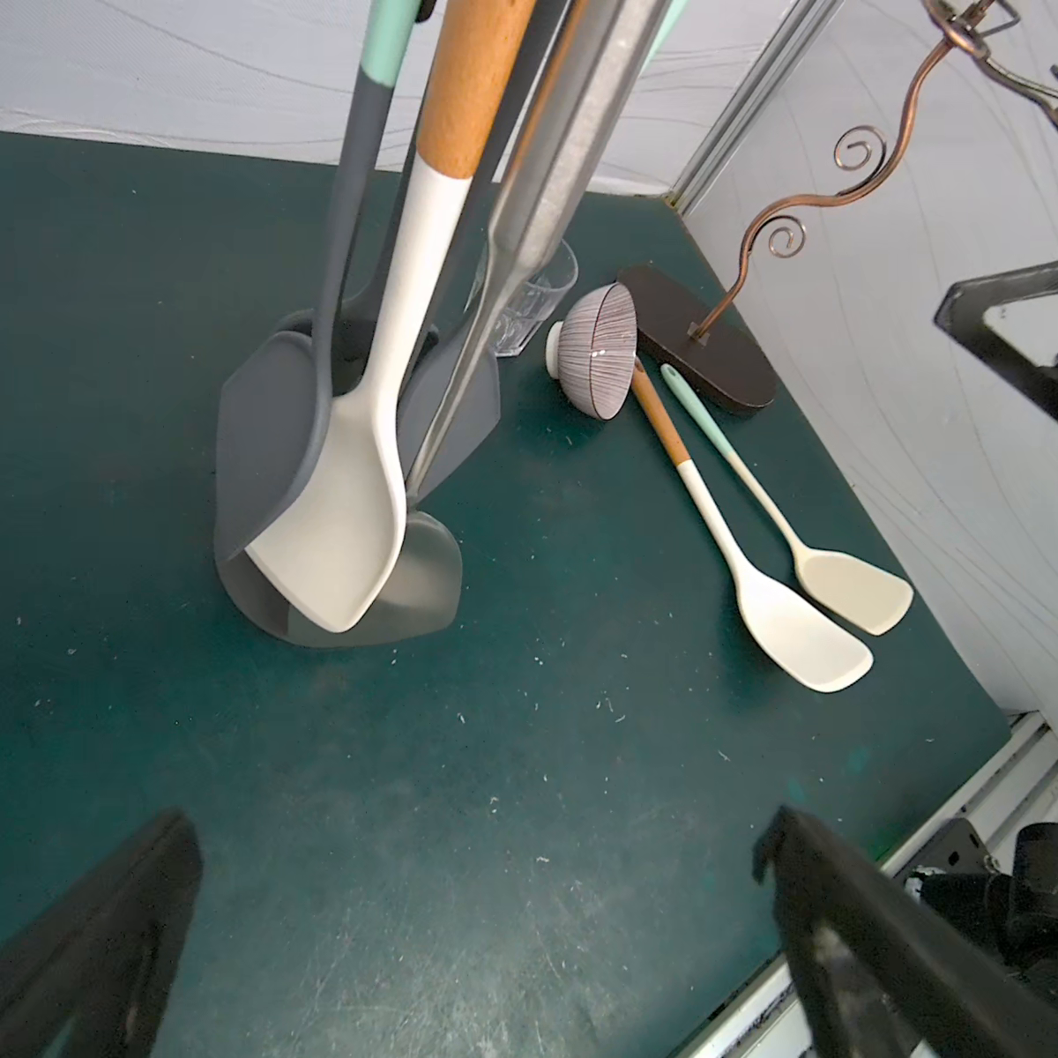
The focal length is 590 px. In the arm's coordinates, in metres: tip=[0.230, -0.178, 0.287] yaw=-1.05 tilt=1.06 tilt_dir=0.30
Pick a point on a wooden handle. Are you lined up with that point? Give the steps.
Wooden handle: pixel (485, 49)
Going straight down, the gripper lands at: (295, 885)
Gap right in the image ≈ -0.015 m (measured in the arm's xy plane; from this camera angle, the point appears right of the landing spot)
Gap up in the image ≈ 0.147 m
Image right, in the arm's axes = (cos(yaw), sin(yaw)) = (cos(-1.05), sin(-1.05)) = (0.498, -0.867)
Image up, in the arm's axes = (-sin(yaw), cos(yaw)) = (0.867, 0.498)
Move = gap right · image right + gap up · image up = -0.015 · (0.498, -0.867) + 0.147 · (0.867, 0.498) = (0.120, 0.086) m
Target = tip + move = (0.230, -0.178) + (0.120, 0.086) = (0.350, -0.092) m
Length of the move = √(0.120² + 0.086²) = 0.148 m
Lined up (within 0.02 m)? 0.148 ≥ 0.02, so no
